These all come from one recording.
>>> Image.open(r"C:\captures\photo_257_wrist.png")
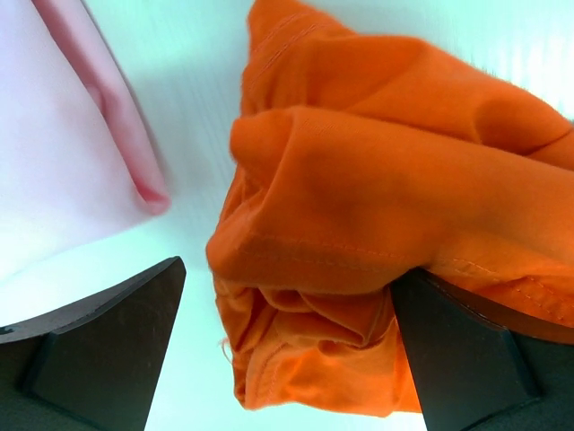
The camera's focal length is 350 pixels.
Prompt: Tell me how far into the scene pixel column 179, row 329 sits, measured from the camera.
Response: ~0.226 m

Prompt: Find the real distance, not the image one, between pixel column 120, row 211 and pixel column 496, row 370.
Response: ~0.153 m

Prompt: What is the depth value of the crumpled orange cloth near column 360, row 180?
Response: ~0.100 m

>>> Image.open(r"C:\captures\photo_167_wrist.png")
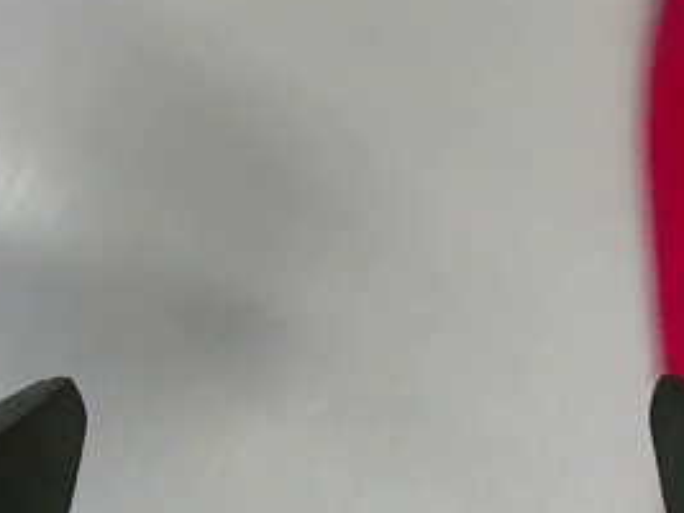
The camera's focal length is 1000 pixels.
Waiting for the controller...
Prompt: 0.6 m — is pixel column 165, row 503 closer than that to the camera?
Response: yep

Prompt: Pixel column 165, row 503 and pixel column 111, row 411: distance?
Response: ~0.031 m

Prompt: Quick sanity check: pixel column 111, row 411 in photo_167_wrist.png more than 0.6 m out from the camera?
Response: nope

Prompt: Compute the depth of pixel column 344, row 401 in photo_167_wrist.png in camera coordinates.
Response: ~0.293 m

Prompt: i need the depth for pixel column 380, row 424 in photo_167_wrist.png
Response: ~0.296 m

